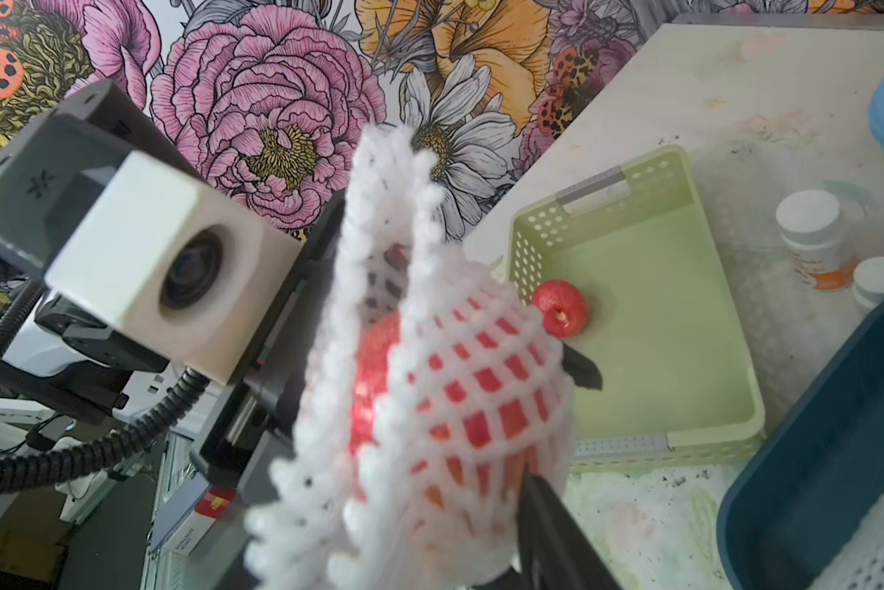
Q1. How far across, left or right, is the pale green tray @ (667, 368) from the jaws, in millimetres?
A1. Right 241 mm

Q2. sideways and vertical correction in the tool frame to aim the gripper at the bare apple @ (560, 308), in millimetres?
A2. Right 154 mm and down 216 mm

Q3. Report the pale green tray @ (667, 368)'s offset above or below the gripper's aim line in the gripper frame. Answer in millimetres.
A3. Down 230 mm

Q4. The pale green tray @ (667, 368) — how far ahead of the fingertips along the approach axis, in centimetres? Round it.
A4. About 29 cm

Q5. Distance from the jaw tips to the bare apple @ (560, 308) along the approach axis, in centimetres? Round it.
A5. About 36 cm

